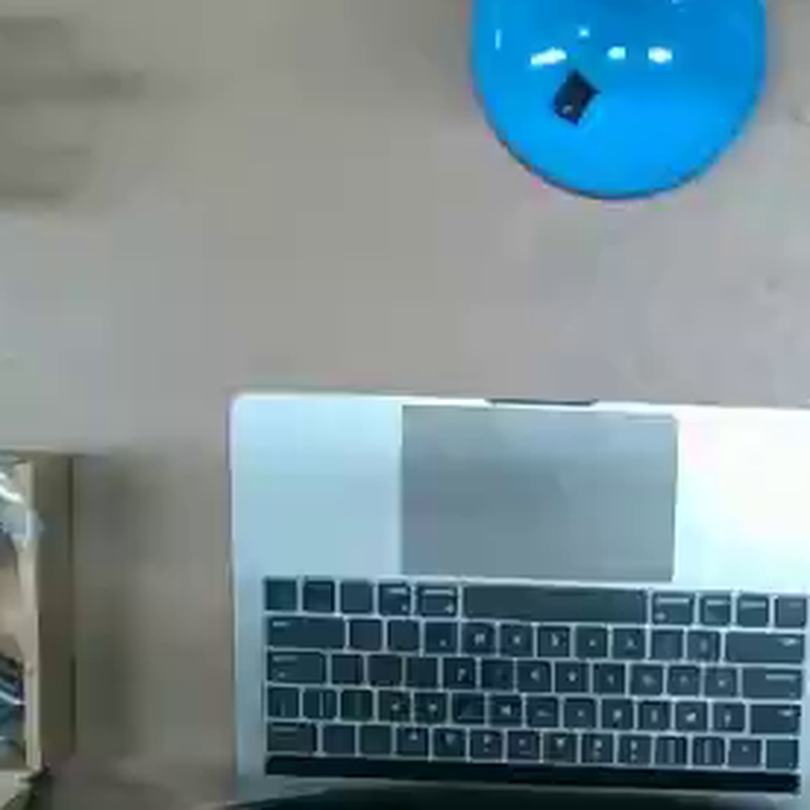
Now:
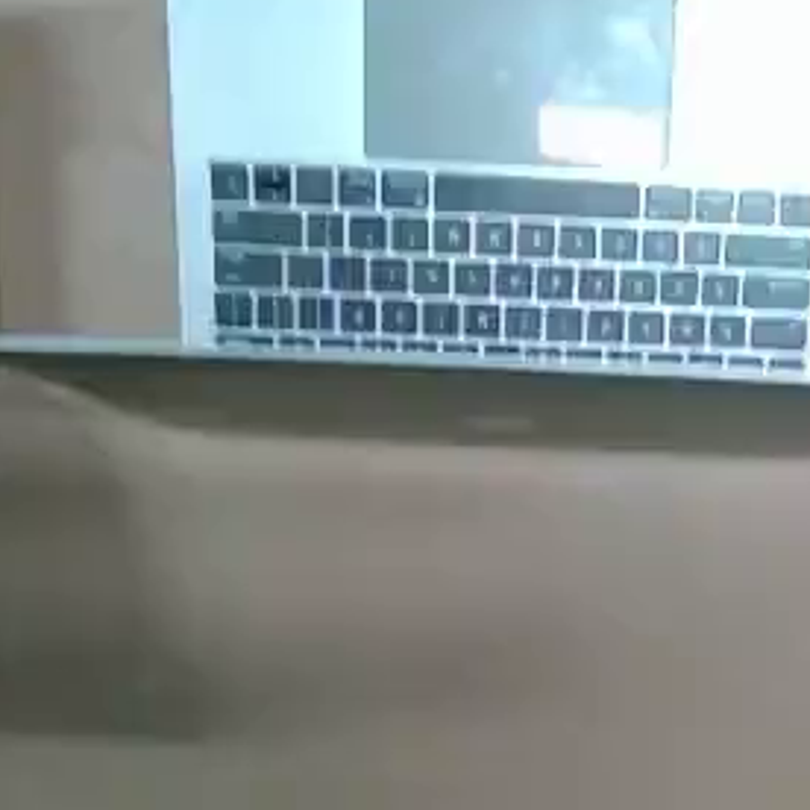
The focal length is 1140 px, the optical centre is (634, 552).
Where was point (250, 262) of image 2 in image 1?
[299, 662]
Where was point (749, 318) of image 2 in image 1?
[748, 706]
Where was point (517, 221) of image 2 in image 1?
[537, 625]
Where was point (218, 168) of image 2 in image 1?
[271, 583]
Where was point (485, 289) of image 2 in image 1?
[508, 683]
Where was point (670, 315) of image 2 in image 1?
[676, 704]
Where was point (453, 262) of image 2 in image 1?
[479, 660]
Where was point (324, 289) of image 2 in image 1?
[363, 684]
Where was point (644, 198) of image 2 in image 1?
[651, 603]
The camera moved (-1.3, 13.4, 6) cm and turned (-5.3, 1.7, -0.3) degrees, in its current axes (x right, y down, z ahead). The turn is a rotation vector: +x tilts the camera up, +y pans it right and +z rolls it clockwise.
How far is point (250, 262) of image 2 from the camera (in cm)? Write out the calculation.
Match in image 1: (299, 662)
Lens distortion: small
Without the rotation = (299, 662) rotated by (5.3, -1.7, 0.3) degrees = (263, 555)
Disparity in y = 555 - 262 = 293 px
Pixels from centre = 555 - 552 = 3 px
Depth = (focal length * move down - pixels from centre * move ahead) / disparity = (1140 * 13.4 - 3 * 6) / 293 = (15276 - 18) / 293 = 15258 / 293 = 52.1 cm
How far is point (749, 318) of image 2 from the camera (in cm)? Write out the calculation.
Match in image 1: (748, 706)
Lens distortion: small
Without the rotation = (748, 706) rotated by (5.3, -1.7, 0.3) degrees = (713, 600)
Disparity in y = 600 - 318 = 282 px
Pixels from centre = 600 - 552 = 48 px
Depth = (focal length * move down - pixels from centre * move ahead) / disparity = (1140 * 13.4 - 48 * 6) / 282 = (15276 - 288) / 282 = 14988 / 282 = 53.1 cm
